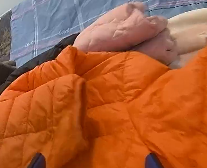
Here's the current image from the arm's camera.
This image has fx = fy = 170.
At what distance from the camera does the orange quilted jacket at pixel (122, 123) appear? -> The distance from the camera to the orange quilted jacket at pixel (122, 123) is 19.5 centimetres.
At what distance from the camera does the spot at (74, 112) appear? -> The distance from the camera to the spot at (74, 112) is 18.3 centimetres.
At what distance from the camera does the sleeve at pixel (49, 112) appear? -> The distance from the camera to the sleeve at pixel (49, 112) is 19.2 centimetres.
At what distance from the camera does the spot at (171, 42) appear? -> The distance from the camera to the spot at (171, 42) is 28.8 centimetres.
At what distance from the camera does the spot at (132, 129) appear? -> The distance from the camera to the spot at (132, 129) is 18.0 centimetres.
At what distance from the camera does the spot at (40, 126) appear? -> The distance from the camera to the spot at (40, 126) is 19.0 centimetres.
